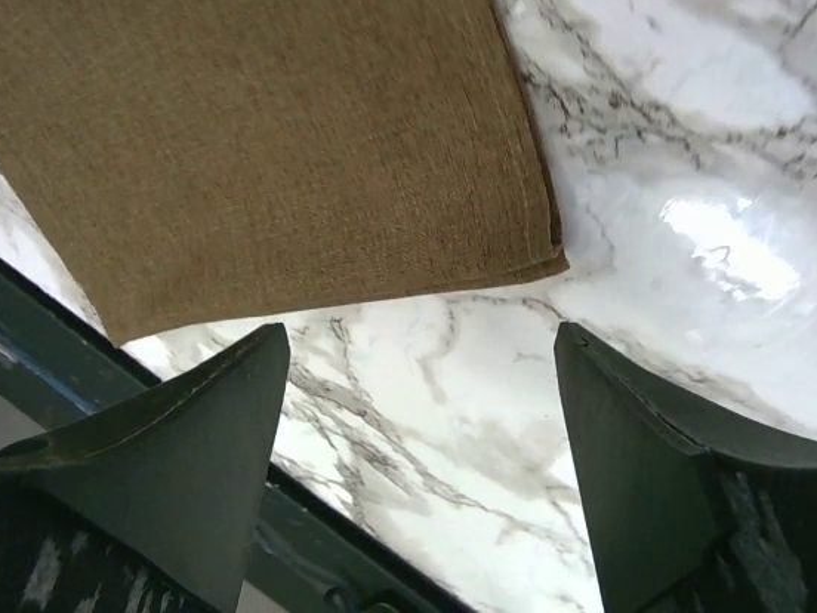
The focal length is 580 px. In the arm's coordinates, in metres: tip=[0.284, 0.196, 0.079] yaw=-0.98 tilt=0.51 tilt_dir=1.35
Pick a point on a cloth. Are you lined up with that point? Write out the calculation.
Cloth: at (250, 108)
Going straight down, the gripper lands at: (488, 239)
Offset right in the picture ≈ -0.088 m
Offset up in the picture ≈ 0.038 m
Picture right, in the arm's axes = (cos(yaw), sin(yaw)) = (cos(-0.98), sin(-0.98)) = (0.557, -0.830)
Picture up, in the arm's axes = (-sin(yaw), cos(yaw)) = (0.830, 0.557)
Move = offset right × picture right + offset up × picture up = -0.088 × (0.557, -0.830) + 0.038 × (0.830, 0.557) = (-0.017, 0.094) m
Target = tip + move = (0.284, 0.196) + (-0.017, 0.094) = (0.267, 0.290) m
Distance to move = √((-0.017)² + 0.094²) = 0.096 m
Lined up (within 0.02 m)? 0.096 ≥ 0.02, so no
